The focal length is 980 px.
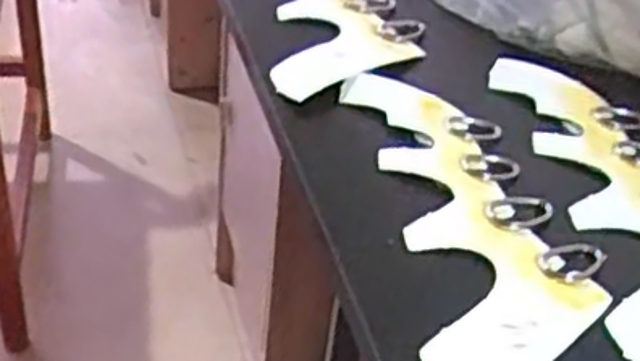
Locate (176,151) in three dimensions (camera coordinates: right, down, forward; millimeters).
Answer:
(-239, -48, 1644)

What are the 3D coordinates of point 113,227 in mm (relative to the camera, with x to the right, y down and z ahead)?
(-323, 74, 1540)

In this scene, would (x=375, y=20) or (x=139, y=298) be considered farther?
(x=139, y=298)

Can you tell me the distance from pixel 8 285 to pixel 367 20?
2.758 feet

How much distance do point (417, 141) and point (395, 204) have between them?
0.155ft

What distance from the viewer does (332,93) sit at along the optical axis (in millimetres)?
508

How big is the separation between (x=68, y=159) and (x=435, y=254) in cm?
130.9

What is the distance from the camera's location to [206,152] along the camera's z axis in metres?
1.65

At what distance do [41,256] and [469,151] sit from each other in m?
1.16

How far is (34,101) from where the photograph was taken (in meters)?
1.61

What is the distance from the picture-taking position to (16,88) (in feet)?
5.20

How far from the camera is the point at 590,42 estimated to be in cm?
54.2

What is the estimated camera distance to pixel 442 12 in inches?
23.24

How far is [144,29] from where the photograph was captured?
1.95 meters

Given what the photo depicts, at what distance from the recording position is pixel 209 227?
4.960 feet

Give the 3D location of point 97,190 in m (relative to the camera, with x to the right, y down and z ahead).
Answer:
(-0.360, 0.016, 1.595)

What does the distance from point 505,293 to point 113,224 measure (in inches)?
48.03

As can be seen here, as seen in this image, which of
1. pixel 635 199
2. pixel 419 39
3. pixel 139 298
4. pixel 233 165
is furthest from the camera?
pixel 139 298

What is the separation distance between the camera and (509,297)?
0.39 meters

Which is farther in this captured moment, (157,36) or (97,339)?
(157,36)

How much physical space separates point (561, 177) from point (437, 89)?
0.300 feet

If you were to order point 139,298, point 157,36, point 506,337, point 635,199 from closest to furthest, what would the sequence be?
point 506,337
point 635,199
point 139,298
point 157,36
